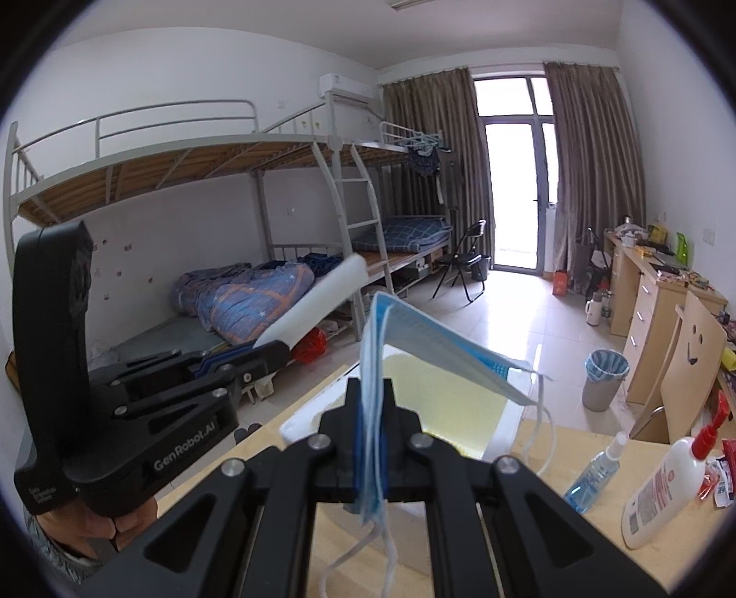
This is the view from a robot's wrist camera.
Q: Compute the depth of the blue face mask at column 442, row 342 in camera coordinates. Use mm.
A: 130 mm
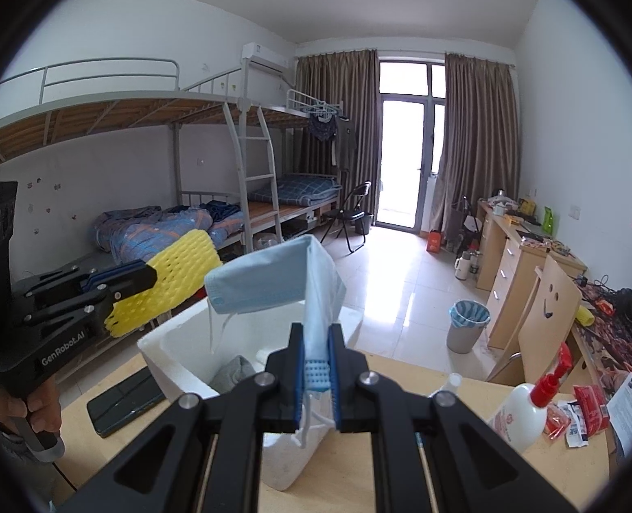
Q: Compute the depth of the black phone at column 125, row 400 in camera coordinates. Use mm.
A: 246 mm
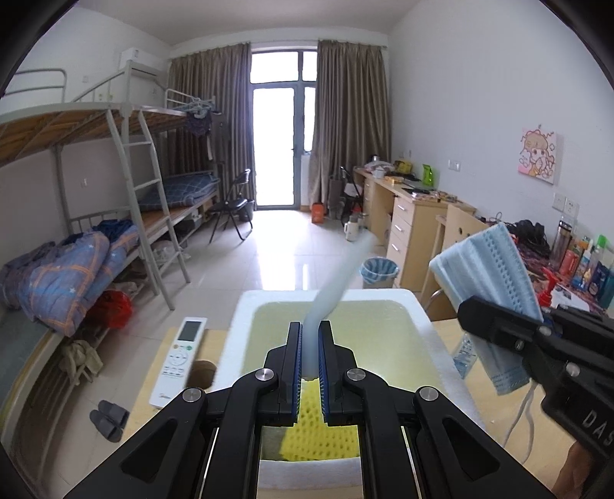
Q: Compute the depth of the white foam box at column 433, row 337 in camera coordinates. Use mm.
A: 168 mm
